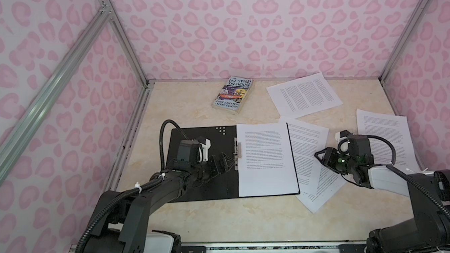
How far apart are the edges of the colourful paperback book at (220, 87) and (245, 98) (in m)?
0.140
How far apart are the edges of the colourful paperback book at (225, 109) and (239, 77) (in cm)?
18.6
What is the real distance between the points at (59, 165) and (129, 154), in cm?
26.4
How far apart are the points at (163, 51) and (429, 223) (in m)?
1.093
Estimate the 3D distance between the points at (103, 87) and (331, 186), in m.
0.925
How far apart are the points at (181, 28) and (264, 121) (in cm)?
52.9
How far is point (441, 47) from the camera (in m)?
0.908
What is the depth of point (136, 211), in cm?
44.8
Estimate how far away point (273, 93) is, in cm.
118.5
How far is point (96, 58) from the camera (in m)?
0.919
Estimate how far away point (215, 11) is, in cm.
100.0
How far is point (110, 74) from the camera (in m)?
1.008
